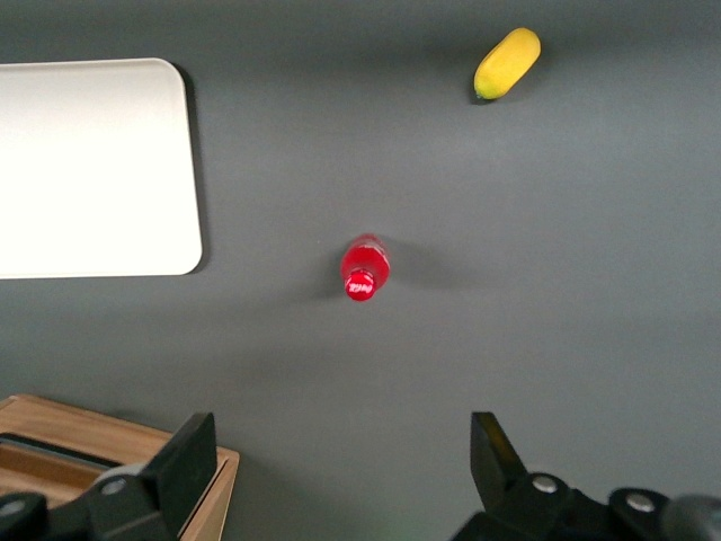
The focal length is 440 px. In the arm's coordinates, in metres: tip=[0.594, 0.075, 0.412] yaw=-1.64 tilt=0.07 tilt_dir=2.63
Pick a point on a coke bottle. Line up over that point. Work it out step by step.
Coke bottle: pixel (365, 267)
Spot straight below the gripper: (363, 282)
Offset right in the picture ≈ 0.002 m
Offset up in the picture ≈ 0.009 m
Picture right, in the arm's axes = (cos(yaw), sin(yaw)) = (cos(-1.64), sin(-1.64)) = (-0.069, -0.998)
Picture up, in the arm's axes = (-sin(yaw), cos(yaw)) = (0.998, -0.069)
Move = offset right × picture right + offset up × picture up = 0.002 × (-0.069, -0.998) + 0.009 × (0.998, -0.069) = (0.009, -0.003) m
Target = tip + move = (0.594, 0.075) + (0.009, -0.003) = (0.603, 0.072) m
Distance to move = √(0.009² + (-0.003)²) = 0.009 m
Lined up before the move (within 0.02 m)? 0.009 < 0.02, so yes
